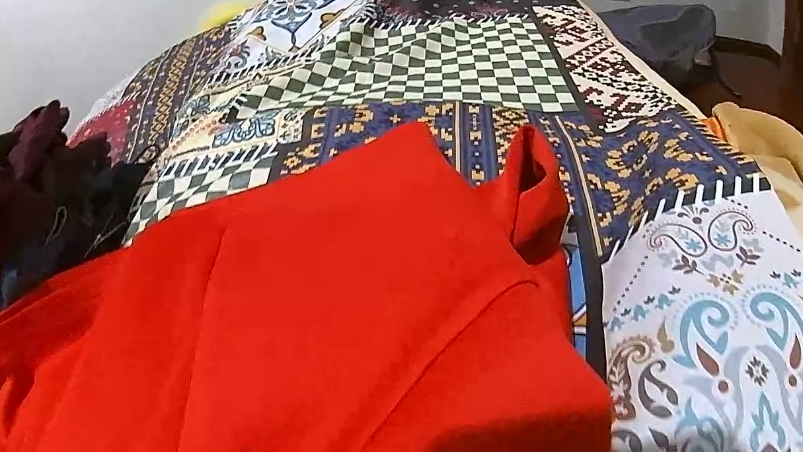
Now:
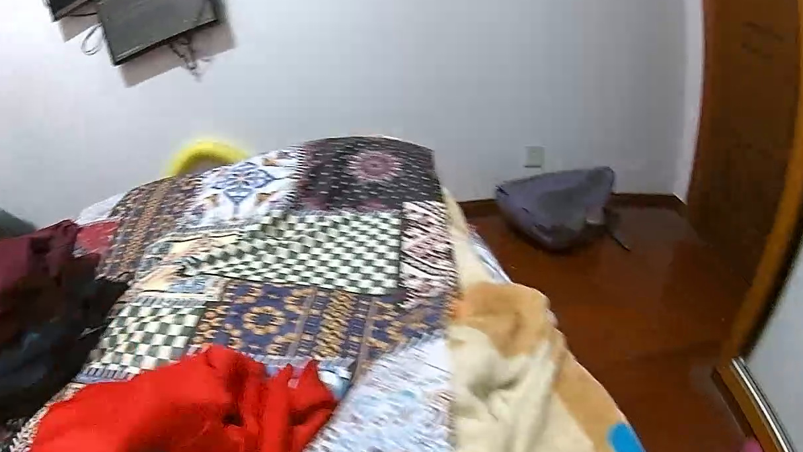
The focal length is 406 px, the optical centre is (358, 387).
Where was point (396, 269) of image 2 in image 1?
[566, 81]
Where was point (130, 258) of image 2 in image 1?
[158, 132]
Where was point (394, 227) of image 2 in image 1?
[534, 32]
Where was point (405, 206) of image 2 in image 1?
[535, 11]
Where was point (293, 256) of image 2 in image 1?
[399, 72]
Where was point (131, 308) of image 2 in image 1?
[161, 186]
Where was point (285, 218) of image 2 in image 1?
[370, 32]
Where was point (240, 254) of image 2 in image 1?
[318, 80]
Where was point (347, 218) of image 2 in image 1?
[461, 24]
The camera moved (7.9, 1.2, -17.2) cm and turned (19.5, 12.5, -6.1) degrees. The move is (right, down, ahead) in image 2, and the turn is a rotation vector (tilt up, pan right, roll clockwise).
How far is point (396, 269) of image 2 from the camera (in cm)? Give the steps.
In image 1: (566, 81)
Lens distortion: too large to triangulate
Depth ≈ 49.4 cm
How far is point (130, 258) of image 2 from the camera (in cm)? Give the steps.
In image 1: (158, 132)
Lens distortion: too large to triangulate
Depth ≈ 58.7 cm
